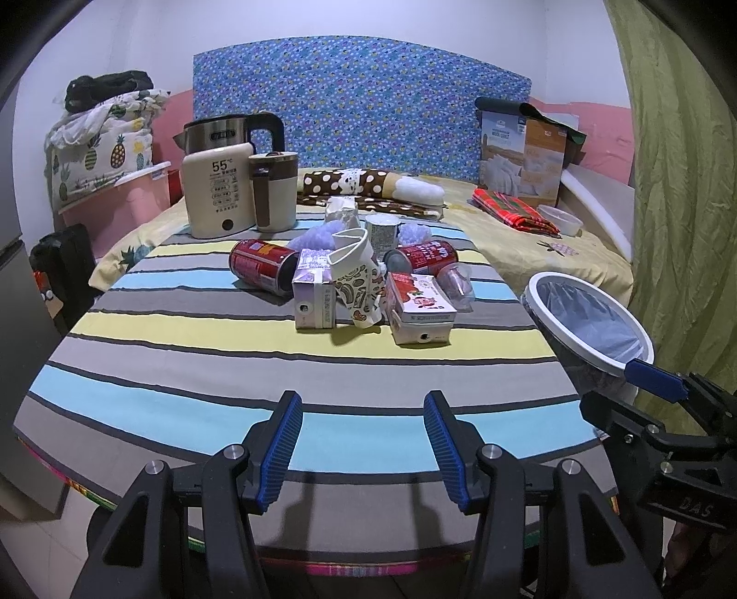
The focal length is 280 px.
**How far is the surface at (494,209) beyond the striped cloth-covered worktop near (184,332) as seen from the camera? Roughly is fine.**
70 cm.

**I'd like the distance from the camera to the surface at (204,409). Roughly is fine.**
18 cm.

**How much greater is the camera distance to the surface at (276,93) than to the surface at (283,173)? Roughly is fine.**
67 cm.

